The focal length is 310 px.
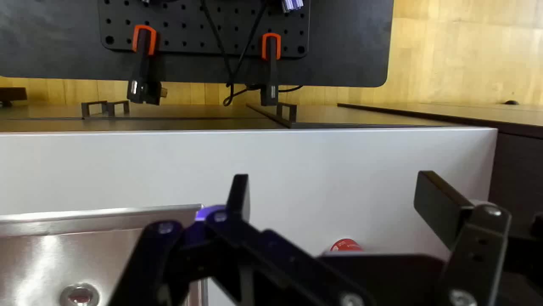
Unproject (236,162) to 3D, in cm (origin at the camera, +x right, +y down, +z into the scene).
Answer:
(-5.9, 2.0, 47.9)

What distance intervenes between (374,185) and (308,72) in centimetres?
23.0

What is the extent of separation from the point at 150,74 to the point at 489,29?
1.620m

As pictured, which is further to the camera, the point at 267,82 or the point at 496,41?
the point at 496,41

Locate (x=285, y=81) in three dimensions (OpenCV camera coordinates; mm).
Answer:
(20, -121, 555)

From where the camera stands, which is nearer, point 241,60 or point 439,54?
point 241,60

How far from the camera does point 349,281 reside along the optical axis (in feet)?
0.242

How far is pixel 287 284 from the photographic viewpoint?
0.257 ft

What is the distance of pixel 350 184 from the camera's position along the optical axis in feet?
1.718

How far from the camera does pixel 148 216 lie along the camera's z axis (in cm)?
46.7

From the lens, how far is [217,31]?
0.491 meters

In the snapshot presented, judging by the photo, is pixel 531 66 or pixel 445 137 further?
pixel 531 66

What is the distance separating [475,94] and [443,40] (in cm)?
31.9

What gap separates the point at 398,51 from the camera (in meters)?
1.402

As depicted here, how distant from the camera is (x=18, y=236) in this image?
0.439 metres

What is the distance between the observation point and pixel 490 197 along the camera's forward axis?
581mm

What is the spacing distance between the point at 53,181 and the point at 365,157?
471 mm

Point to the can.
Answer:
(346, 245)
